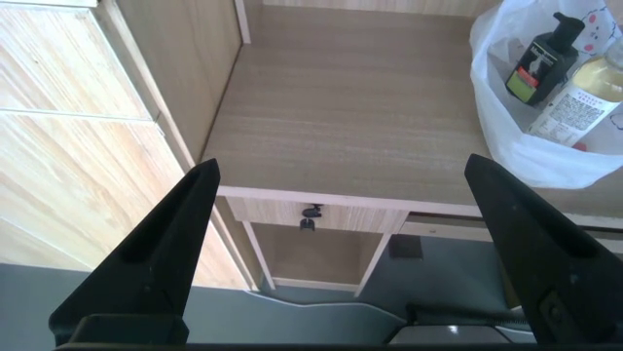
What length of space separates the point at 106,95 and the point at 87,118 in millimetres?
57

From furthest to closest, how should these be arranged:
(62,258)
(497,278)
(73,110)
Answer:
(497,278)
(62,258)
(73,110)

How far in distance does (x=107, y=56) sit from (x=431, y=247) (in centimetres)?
108.6

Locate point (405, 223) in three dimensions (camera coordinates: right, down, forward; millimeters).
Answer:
(159, 67, 525)

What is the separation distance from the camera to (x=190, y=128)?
0.428 m

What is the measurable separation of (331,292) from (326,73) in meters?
0.712

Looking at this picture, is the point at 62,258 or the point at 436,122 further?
the point at 62,258

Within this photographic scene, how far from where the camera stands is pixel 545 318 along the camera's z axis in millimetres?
86

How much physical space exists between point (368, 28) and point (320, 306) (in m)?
0.785

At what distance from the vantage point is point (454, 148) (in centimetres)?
48.0

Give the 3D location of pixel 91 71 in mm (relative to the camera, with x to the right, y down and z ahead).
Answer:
(-203, -105, 305)

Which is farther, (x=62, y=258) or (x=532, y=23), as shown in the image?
(x=62, y=258)

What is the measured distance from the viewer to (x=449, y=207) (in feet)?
1.409

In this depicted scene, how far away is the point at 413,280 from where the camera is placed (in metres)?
1.055

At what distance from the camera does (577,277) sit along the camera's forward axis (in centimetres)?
7.6

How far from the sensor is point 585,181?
400 mm

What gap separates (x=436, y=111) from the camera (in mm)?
523

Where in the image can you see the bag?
[506, 107]
